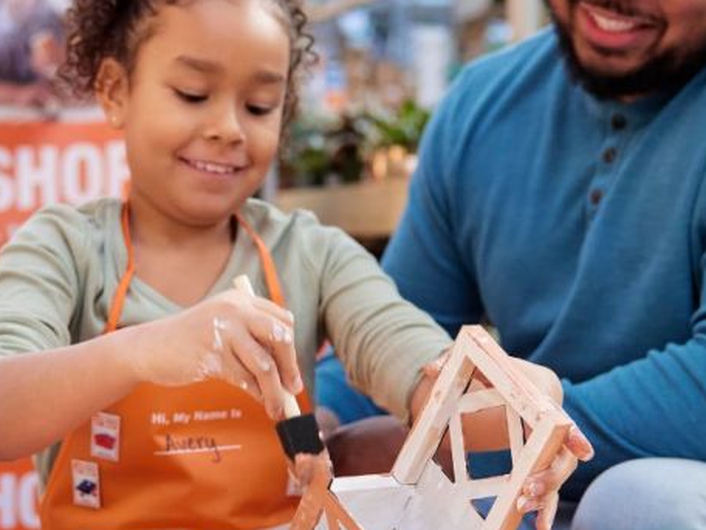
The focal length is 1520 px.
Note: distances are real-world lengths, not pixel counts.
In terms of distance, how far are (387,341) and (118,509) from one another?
371 mm

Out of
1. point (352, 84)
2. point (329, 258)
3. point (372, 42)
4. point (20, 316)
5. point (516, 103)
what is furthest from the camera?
point (372, 42)

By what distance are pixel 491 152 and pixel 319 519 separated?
1207 mm

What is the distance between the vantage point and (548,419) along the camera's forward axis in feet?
3.72

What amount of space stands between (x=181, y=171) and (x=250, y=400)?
0.92ft

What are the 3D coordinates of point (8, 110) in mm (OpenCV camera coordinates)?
(-749, -335, 3359)

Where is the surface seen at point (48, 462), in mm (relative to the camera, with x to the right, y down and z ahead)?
(-377, 245, 1911)

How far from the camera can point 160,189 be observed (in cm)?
183

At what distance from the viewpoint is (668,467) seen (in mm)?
1720

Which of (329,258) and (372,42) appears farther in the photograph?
(372,42)

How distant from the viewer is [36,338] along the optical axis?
1.57 meters

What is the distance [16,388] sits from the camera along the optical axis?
4.83ft

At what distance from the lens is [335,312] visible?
6.07 feet

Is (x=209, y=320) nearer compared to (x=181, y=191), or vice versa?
(x=209, y=320)

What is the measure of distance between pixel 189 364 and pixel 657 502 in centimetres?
63

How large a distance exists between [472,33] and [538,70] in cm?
795

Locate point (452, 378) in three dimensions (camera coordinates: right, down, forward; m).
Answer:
(0.08, 0.09, 1.25)

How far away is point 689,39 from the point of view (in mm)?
2036

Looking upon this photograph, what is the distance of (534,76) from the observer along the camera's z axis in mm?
2332

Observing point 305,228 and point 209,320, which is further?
point 305,228

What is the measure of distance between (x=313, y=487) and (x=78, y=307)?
761 millimetres

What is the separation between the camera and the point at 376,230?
18.7ft

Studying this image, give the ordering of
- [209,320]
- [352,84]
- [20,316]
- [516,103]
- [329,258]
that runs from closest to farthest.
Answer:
[209,320]
[20,316]
[329,258]
[516,103]
[352,84]
